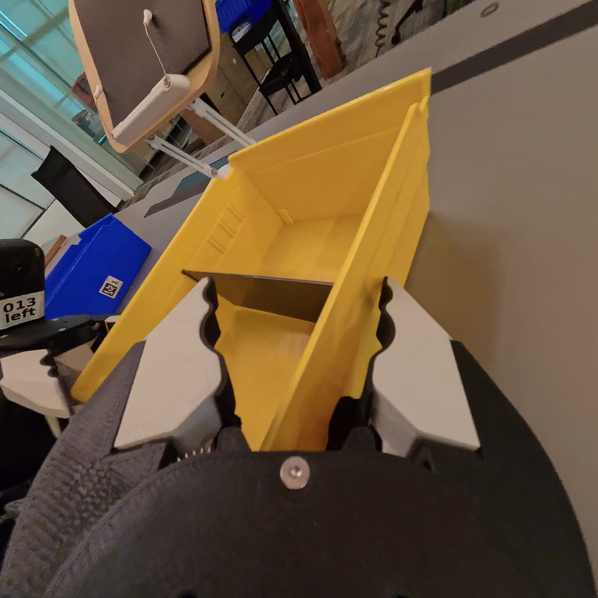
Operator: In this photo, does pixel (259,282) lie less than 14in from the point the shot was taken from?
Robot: yes
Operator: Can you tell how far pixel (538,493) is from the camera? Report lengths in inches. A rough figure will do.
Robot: 2
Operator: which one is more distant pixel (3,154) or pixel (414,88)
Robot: pixel (3,154)
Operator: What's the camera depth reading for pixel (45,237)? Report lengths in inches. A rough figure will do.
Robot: 160
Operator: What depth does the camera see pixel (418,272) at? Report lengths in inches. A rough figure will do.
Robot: 8
